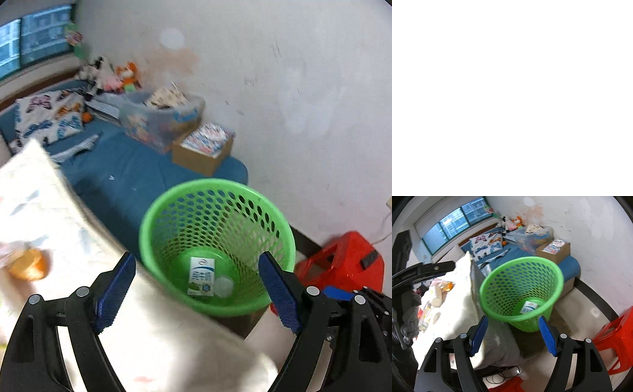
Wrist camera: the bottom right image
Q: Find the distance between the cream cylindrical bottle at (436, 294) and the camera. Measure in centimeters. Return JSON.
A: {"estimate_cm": 28.1}
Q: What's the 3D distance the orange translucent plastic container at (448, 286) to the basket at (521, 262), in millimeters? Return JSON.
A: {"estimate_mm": 333}
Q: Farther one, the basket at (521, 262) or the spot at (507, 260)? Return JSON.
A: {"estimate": "spot at (507, 260)"}
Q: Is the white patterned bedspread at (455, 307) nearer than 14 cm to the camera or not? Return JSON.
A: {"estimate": false}
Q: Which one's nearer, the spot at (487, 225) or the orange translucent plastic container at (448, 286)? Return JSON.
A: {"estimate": "orange translucent plastic container at (448, 286)"}
